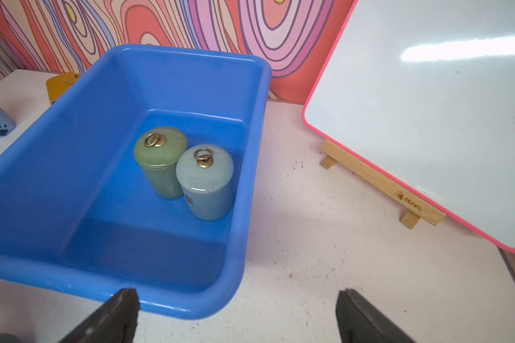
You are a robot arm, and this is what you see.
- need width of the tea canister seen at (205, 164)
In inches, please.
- 2.7 in
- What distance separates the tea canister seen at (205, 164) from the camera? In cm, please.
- 27.8 cm
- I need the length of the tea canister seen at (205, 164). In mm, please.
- 110 mm
